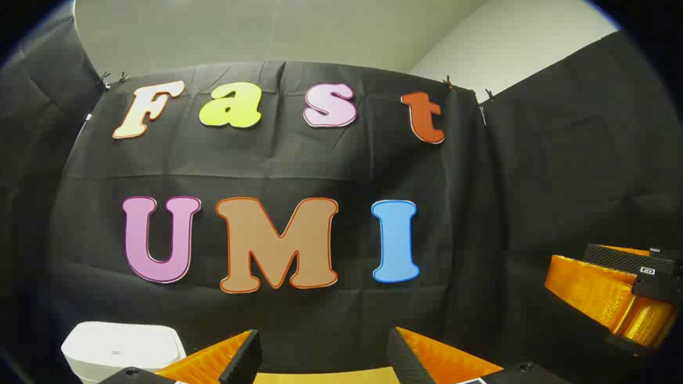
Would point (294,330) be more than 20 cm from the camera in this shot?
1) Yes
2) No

1

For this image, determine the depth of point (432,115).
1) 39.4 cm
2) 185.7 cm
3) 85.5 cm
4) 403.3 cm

3

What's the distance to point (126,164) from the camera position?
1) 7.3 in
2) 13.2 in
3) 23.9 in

3

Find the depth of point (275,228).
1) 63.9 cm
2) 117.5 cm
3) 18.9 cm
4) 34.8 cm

1

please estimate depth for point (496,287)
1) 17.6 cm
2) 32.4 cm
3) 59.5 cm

3

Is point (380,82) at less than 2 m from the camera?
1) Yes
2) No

1

